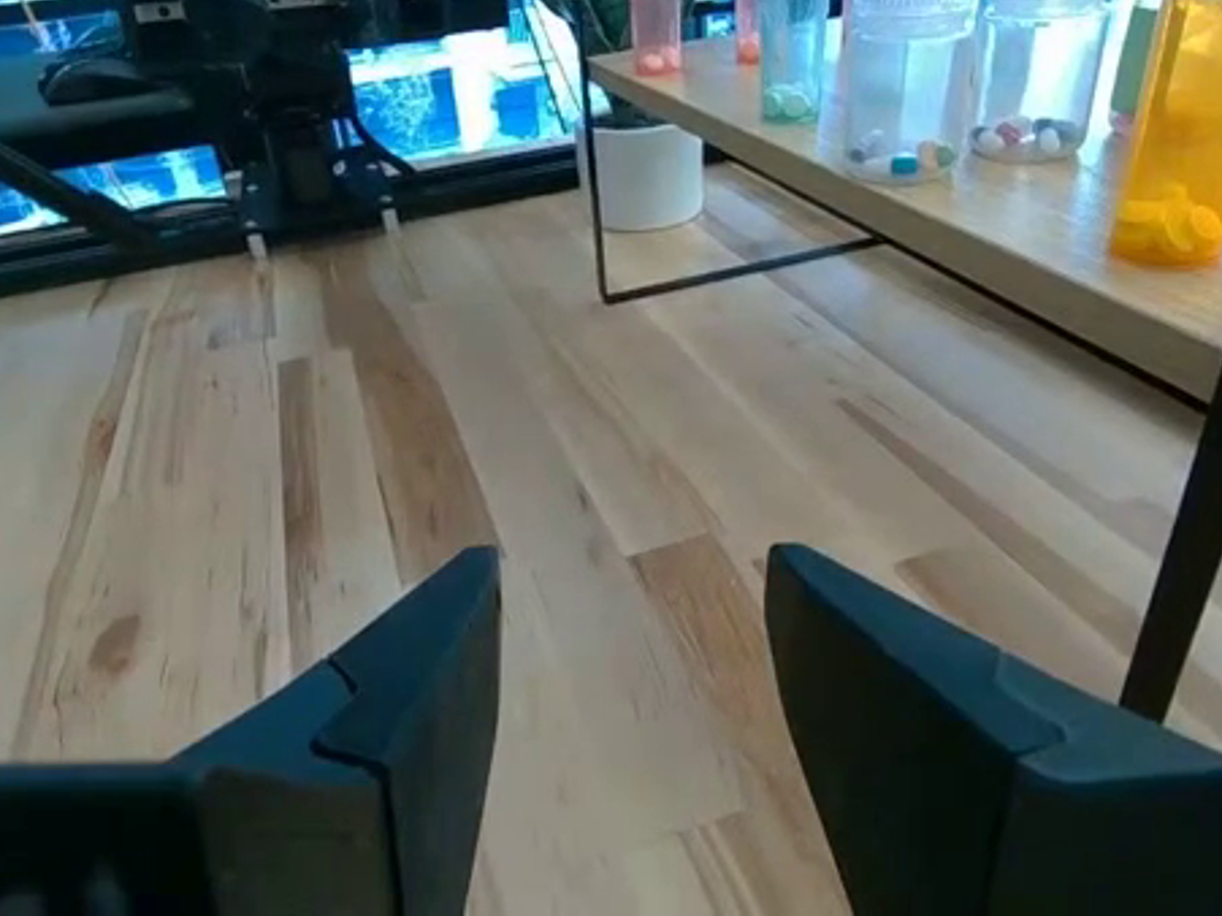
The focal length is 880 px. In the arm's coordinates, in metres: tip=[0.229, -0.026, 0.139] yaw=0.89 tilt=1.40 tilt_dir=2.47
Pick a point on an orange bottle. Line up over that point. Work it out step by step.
Orange bottle: pixel (1212, 104)
Where the gripper would land: below the picture
Error right in the picture ≈ 0.123 m
Error up in the picture ≈ 0.099 m
Picture right, in the arm's axes = (cos(yaw), sin(yaw)) = (cos(0.89), sin(0.89)) = (0.629, 0.777)
Picture up, in the arm's axes = (-sin(yaw), cos(yaw)) = (-0.777, 0.629)
Move = error right × picture right + error up × picture up = 0.123 × (0.629, 0.777) + 0.099 × (-0.777, 0.629) = (0.000, 0.158) m
Target = tip + move = (0.229, -0.026) + (0.000, 0.158) = (0.229, 0.132) m
Distance to move = √(0.000² + 0.158²) = 0.158 m
Lined up to begin with (within 0.02 m)? 0.158 ≥ 0.02, so no
